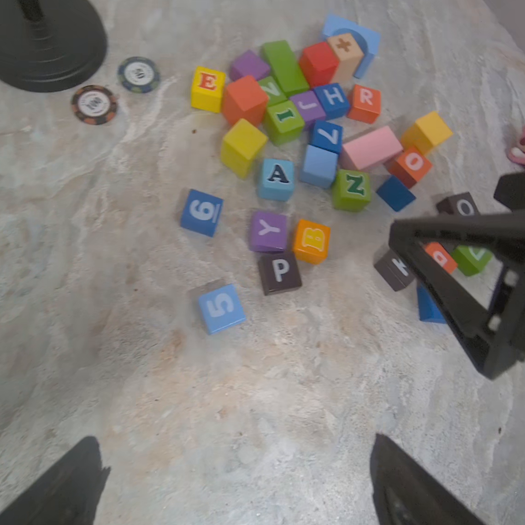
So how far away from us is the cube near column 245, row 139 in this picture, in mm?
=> approx. 263 mm
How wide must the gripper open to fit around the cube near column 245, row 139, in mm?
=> approx. 32 mm
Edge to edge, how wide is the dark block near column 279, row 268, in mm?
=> approx. 32 mm
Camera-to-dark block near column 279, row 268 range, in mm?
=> approx. 254 mm
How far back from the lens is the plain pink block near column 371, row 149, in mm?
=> approx. 297 mm
